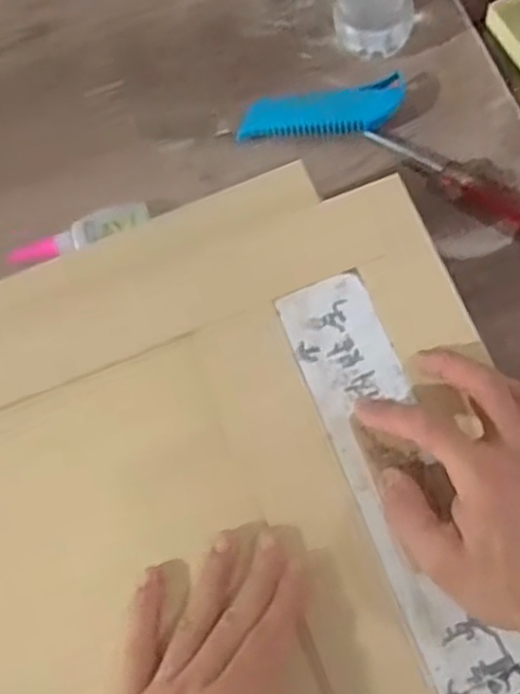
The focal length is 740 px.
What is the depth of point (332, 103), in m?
0.561
